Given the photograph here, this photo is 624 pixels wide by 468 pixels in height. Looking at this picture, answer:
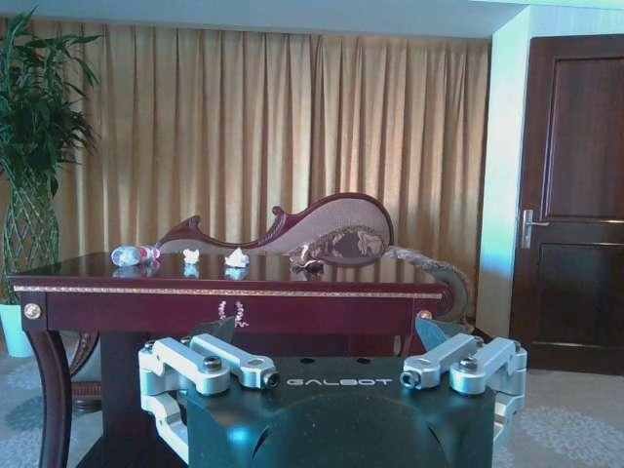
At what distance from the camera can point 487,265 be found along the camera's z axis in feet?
9.003

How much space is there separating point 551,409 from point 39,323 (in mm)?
2254

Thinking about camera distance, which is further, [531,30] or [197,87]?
[197,87]

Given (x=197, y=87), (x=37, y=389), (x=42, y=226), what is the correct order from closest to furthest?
(x=37, y=389), (x=42, y=226), (x=197, y=87)

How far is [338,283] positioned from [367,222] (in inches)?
62.63

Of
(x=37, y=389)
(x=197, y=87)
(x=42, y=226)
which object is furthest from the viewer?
(x=197, y=87)

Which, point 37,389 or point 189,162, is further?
point 189,162

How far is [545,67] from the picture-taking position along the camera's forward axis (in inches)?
88.40

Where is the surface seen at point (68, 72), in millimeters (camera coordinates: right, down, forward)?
(-1888, -1292, 2987)

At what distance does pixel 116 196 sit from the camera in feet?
10.218

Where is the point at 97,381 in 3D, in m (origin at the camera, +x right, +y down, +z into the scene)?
(-0.982, 0.683, 1.770)

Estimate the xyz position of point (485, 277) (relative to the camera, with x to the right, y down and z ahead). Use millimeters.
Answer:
(1295, 302, 2776)

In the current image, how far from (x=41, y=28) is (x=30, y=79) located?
2.536 feet

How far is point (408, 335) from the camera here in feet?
3.493

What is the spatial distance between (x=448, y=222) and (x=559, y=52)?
4.795 feet

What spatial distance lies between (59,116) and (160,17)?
1024 millimetres

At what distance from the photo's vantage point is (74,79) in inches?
117.97

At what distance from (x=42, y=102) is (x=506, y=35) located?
2.983 m

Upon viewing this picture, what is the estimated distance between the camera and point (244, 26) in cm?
292.3

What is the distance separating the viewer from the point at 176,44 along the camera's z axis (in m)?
3.023

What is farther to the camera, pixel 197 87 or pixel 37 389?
pixel 197 87

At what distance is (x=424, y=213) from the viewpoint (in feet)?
10.735

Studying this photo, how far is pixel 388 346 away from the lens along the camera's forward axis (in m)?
1.498
